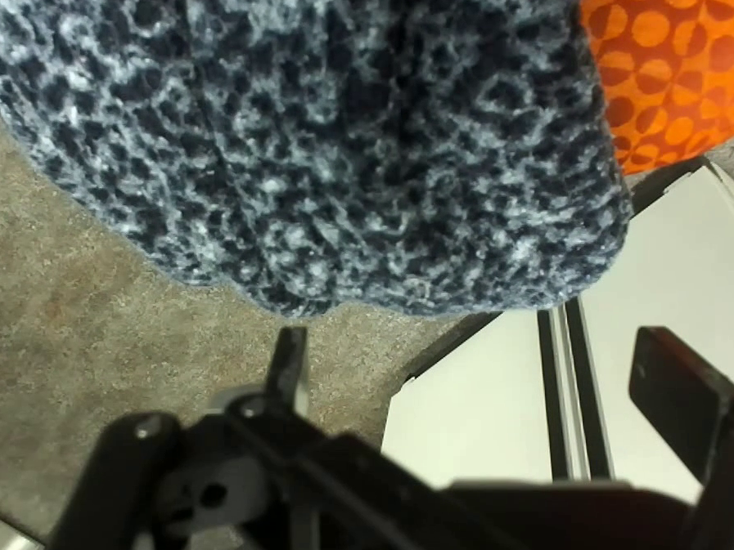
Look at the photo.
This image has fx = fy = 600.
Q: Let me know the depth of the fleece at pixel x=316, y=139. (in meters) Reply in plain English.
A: The z-distance from the camera to the fleece at pixel x=316, y=139 is 0.180 meters.
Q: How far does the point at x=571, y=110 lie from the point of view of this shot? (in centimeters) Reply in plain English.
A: From the viewpoint of this photo, the point at x=571, y=110 is 18.2 centimeters away.
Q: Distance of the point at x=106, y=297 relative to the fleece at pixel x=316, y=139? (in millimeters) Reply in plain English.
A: The point at x=106, y=297 lies at a distance from the fleece at pixel x=316, y=139 of about 1628 millimeters.
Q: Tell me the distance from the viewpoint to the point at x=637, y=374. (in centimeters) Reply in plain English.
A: In this image, the depth of the point at x=637, y=374 is roughly 15.7 centimeters.
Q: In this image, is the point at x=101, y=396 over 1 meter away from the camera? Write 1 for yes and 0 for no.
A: 1
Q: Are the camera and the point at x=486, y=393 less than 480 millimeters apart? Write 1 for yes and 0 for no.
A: 0
